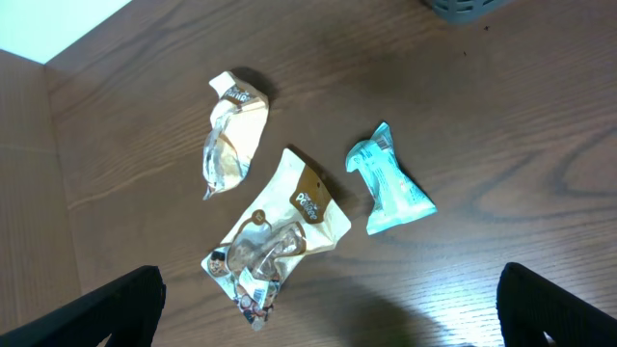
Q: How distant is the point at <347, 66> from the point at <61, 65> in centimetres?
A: 64.7 cm
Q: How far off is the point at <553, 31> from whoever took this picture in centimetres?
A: 35.7 cm
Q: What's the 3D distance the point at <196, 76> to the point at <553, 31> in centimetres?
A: 51.2 cm
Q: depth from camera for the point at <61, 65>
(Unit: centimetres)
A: 67.6 cm
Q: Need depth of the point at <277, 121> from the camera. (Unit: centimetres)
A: 47.6 cm
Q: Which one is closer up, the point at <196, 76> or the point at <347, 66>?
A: the point at <347, 66>
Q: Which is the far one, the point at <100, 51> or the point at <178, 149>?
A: the point at <100, 51>
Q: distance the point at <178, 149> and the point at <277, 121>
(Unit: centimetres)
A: 19.3 cm
